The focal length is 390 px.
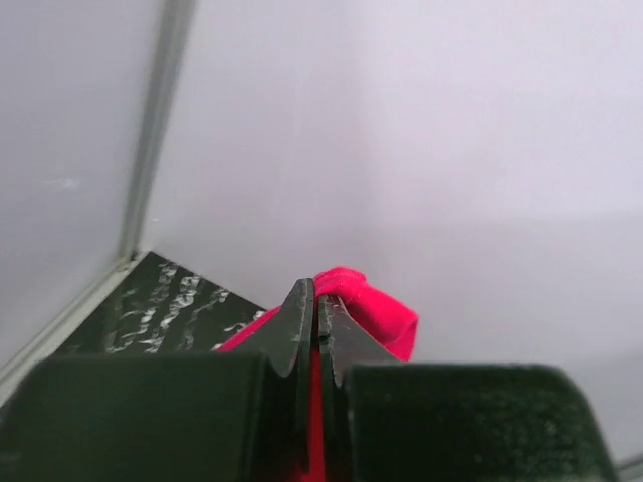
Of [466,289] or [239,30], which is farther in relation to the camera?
[466,289]

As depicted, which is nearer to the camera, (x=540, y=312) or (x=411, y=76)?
(x=411, y=76)

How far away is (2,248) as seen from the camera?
1.473ft

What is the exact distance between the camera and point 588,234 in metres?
0.58

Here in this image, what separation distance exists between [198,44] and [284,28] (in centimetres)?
12.9

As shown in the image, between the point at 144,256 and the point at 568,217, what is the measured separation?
76.0 centimetres

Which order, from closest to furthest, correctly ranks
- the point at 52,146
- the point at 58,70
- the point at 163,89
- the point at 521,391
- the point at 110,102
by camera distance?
1. the point at 521,391
2. the point at 58,70
3. the point at 52,146
4. the point at 110,102
5. the point at 163,89

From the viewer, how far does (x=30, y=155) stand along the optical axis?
41.8cm

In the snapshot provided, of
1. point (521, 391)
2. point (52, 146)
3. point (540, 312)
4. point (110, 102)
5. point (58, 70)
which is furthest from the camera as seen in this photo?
point (540, 312)

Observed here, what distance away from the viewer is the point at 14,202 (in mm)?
431

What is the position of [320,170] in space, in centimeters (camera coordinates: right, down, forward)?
(-0.3, -11.7, 61.4)

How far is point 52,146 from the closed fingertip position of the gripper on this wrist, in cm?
44.5

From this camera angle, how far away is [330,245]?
0.70 meters

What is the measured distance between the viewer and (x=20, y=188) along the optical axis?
428 millimetres

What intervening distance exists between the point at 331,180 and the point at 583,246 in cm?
40.0

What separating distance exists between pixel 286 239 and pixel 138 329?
0.999ft

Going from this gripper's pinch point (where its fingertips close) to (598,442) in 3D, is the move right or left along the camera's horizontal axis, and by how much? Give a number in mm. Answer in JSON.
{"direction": "right", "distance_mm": 23}

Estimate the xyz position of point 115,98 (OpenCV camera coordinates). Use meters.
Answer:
(-0.272, -0.191, 0.508)

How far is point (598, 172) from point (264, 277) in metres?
0.58

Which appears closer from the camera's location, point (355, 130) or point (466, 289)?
point (355, 130)

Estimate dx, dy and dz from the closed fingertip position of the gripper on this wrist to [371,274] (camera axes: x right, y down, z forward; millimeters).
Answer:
(90, 36, 569)

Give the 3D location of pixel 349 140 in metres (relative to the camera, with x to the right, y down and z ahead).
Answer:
(0.038, -0.154, 0.575)

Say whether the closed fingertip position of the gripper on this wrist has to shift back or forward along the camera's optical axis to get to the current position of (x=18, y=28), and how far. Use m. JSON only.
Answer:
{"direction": "forward", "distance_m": 0.182}

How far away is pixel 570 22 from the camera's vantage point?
440 mm

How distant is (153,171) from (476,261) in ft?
1.89

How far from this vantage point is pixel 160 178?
69.6 cm

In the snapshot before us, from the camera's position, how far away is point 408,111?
0.53 meters
